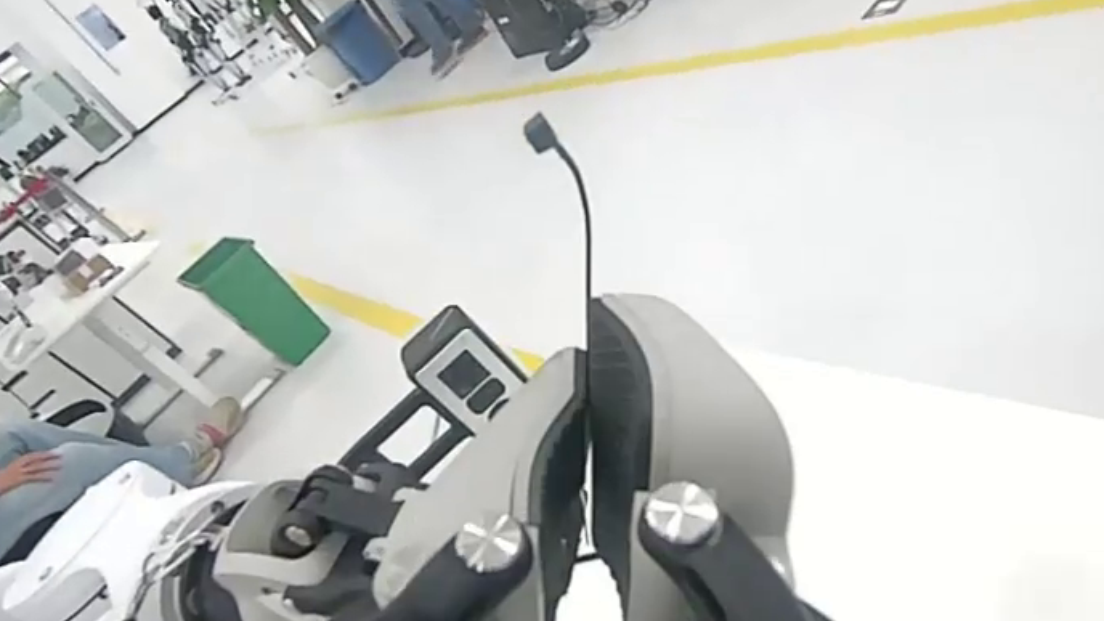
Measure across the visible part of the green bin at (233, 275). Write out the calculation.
True size ≈ 49.6 cm
Edges: (207, 252), (310, 355)
Size in pixels = √((310 − 207)² + (355 − 252)²) = 146 px
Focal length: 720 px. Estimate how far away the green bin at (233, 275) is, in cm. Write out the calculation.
Depth = focal length × true size ÷ size in pixels = 720 × 49.6 ÷ 146 = 244.6 cm
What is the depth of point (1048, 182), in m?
1.481
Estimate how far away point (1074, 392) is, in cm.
116.5
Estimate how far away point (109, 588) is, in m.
0.276
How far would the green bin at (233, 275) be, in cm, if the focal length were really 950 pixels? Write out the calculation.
Depth = focal length × true size ÷ size in pixels = 950 × 49.6 ÷ 146 = 322.7 cm
